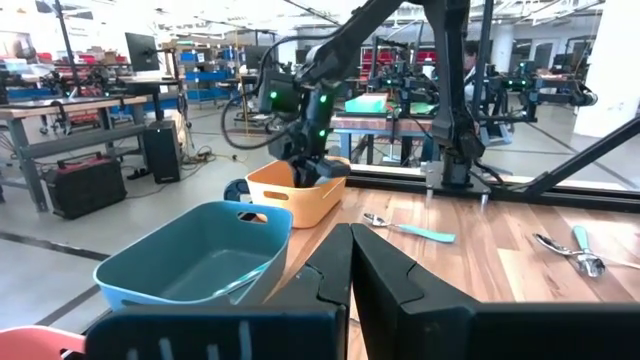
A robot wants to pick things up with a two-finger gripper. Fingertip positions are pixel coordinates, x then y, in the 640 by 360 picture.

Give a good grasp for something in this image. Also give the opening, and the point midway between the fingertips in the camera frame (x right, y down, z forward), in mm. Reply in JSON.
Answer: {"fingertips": [[252, 276], [281, 307]], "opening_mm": 69, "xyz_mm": [-64, 122, 367]}

